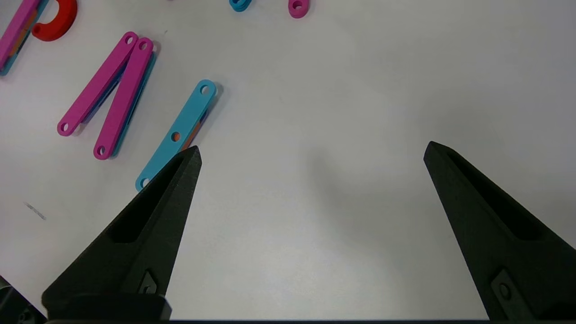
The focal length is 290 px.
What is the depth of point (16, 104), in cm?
33.8
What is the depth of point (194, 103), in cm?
26.4
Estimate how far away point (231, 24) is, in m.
0.285
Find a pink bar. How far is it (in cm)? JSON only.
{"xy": [88, 97], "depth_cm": 29.7}
